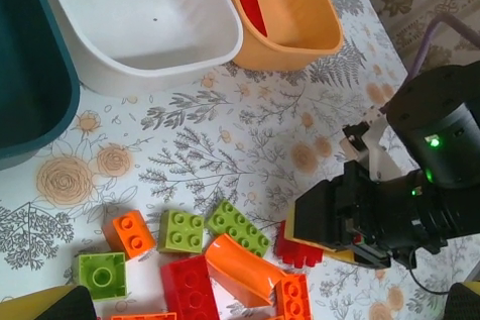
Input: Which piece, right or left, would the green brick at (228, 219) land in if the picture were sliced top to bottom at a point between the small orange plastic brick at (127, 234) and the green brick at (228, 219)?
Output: Right.
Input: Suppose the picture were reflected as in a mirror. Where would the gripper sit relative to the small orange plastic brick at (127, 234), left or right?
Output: Left.
